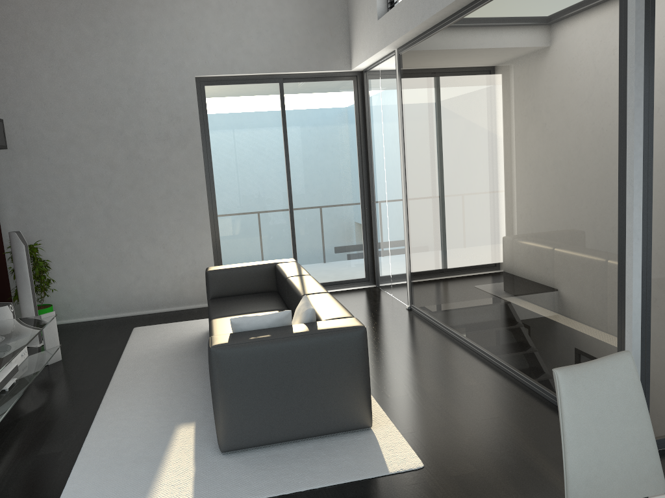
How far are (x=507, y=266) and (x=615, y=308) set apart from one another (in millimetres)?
1100

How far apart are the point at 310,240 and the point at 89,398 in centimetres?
355

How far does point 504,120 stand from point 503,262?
1.00m

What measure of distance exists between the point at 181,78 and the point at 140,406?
395 cm

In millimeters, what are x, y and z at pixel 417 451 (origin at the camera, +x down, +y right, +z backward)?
(1128, 475, -3200)

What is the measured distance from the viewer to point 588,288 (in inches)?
127

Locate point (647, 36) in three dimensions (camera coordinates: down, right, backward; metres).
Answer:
(-1.00, 1.48, -2.70)

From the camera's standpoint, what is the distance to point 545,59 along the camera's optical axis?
134 inches

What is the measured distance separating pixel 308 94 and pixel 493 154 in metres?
3.47

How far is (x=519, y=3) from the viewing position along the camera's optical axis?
11.8 ft

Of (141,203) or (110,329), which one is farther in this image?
(141,203)

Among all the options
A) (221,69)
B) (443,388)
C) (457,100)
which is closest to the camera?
(443,388)

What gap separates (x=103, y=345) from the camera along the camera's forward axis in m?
5.65

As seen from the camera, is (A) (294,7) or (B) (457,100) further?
(A) (294,7)

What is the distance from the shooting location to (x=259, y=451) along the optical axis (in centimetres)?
330

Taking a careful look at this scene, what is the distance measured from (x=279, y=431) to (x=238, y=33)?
4902mm

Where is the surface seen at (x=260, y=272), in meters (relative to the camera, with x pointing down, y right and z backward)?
(0.24, -0.72, -5.71)

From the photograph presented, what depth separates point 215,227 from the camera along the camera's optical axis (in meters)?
6.96

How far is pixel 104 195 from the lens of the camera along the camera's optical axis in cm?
654

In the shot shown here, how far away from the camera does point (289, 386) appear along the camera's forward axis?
3294 mm

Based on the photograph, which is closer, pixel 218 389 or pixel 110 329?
pixel 218 389

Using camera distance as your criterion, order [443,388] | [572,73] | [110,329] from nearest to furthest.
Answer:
[572,73]
[443,388]
[110,329]

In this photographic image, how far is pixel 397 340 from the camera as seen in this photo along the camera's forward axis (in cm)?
517
